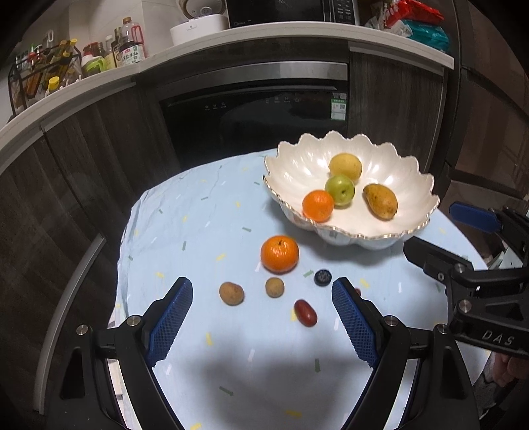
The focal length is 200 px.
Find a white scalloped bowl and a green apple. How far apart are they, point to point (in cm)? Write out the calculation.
White scalloped bowl: at (298, 170), depth ≈ 36.0 cm
Green apple: at (340, 187), depth ≈ 28.1 cm
Offset in the image plane ≈ 6.6 cm
Depth offset = 36.0 − 28.1 = 7.9 cm
Distance = √(offset in the image plane² + depth offset²) = √(6.6² + 7.9²) = 10.3 cm
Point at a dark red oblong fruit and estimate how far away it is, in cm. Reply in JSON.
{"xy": [305, 314], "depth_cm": 19.1}
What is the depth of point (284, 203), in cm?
23.0
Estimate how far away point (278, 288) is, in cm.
21.7
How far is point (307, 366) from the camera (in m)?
0.161
